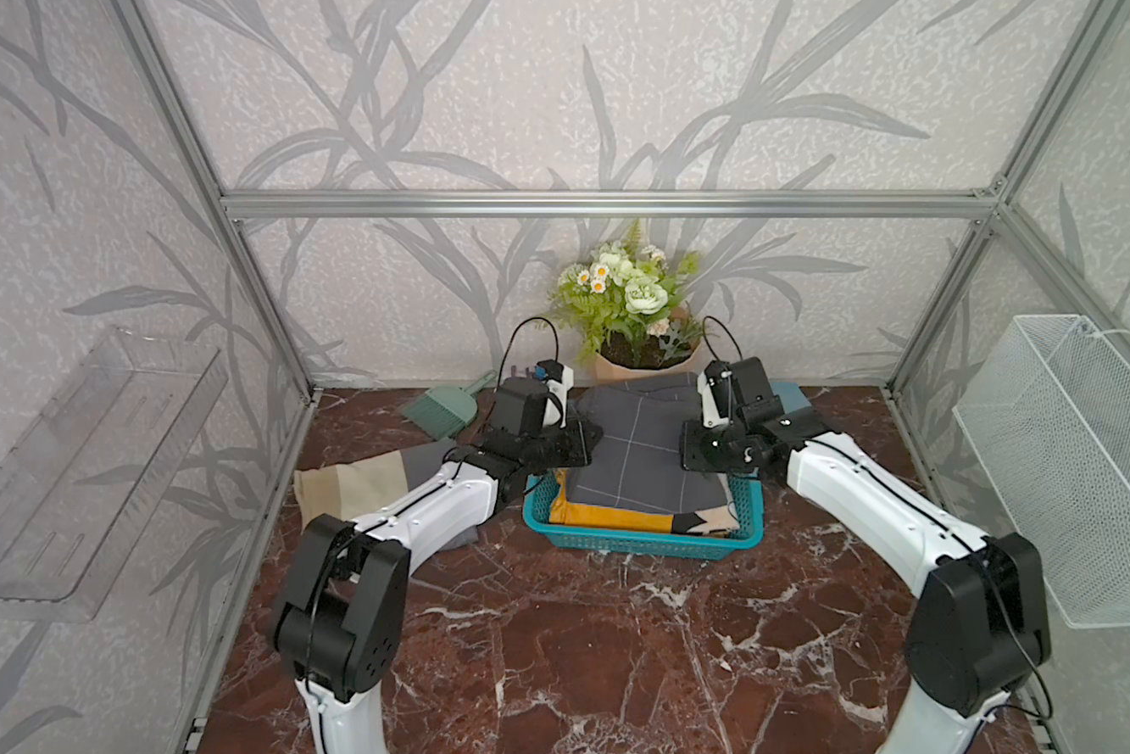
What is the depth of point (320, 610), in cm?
52.0
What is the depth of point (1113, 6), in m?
0.755
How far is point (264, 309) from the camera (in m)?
1.092
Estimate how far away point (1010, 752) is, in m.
0.813
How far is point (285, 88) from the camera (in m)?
0.850
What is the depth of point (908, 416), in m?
1.241
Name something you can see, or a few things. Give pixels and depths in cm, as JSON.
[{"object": "green toy dustpan", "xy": [442, 412], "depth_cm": 118.7}]
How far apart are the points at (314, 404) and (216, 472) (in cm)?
27.0
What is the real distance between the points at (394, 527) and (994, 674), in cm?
50.3
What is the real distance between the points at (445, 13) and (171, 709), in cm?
101.2
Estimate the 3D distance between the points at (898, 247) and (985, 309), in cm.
17.3
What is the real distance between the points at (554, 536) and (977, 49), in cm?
88.2
